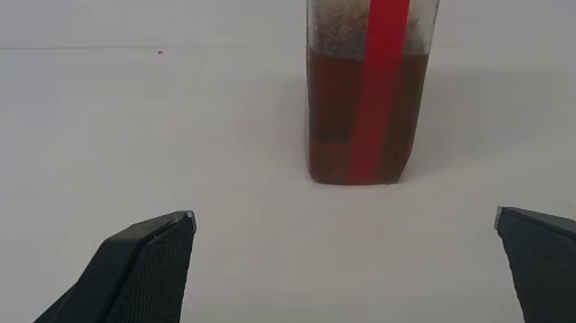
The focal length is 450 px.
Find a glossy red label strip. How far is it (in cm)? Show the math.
Location: (394, 5)
Endpoints: (366, 43), (403, 47)
Apparent size = sqrt((403 - 366)**2 + (47 - 43)**2) = 37 px
Physical size ~ 1.3 cm
Depth = focal length * physical size / apparent size = 450 * 1.3 / 37 = 15.8 cm
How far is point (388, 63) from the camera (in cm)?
15.8
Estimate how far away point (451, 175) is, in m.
0.19
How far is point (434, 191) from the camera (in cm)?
18.3
